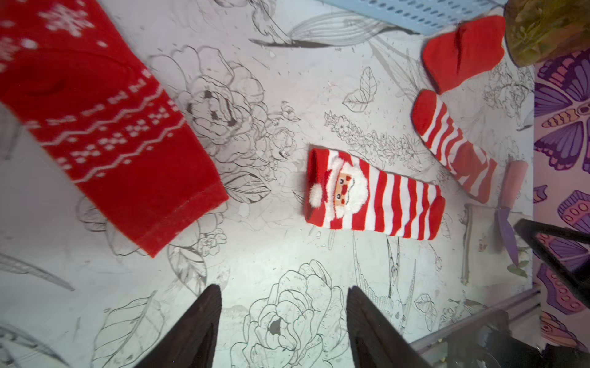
Prompt: How would you describe where the snowflake sock at column 95, row 111 is, relative to the fingers, on all three gripper axes? Reply in plain English.
Response: The end effector reaches the snowflake sock at column 95, row 111 with its fingertips after moving 5.1 inches to the left, 2.5 inches up and 3.3 inches forward.

